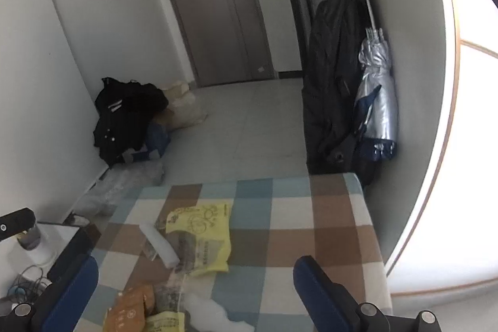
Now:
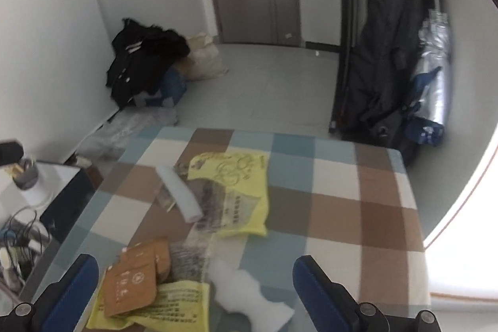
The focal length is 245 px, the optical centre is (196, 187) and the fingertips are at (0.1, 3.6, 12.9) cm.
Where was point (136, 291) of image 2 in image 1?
[130, 323]
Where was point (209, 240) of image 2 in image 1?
[182, 279]
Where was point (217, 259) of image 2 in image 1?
[191, 293]
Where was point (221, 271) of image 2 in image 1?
[193, 302]
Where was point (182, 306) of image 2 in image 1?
[164, 330]
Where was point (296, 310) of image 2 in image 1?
[257, 327]
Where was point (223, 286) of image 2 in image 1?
[195, 313]
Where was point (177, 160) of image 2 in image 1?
[157, 217]
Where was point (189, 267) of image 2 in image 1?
[168, 301]
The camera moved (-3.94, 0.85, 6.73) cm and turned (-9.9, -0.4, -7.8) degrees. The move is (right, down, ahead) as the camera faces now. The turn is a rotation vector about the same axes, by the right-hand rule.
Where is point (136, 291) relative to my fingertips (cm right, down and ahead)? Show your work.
In image 1: (130, 323)
Lens distortion: too large to triangulate
Depth by eye ≈ 20.6 cm
Right of the camera ≈ -5.5 cm
Down from the camera ≈ 9.6 cm
Offset = (right, down, depth) - fingertips = (-5.5, 9.6, 20.6) - (0.1, 3.6, 12.9) = (-5.6, 6.0, 7.7) cm
Would closing now pinch that exact spot? no
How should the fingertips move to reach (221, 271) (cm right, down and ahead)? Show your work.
In image 1: (193, 302)
Lens distortion: too large to triangulate
Depth by eye ≈ 21.3 cm
Right of the camera ≈ 2.3 cm
Down from the camera ≈ 7.7 cm
Offset = (right, down, depth) - fingertips = (2.3, 7.7, 21.3) - (0.1, 3.6, 12.9) = (2.2, 4.1, 8.4) cm
Would closing now pinch that exact spot? no
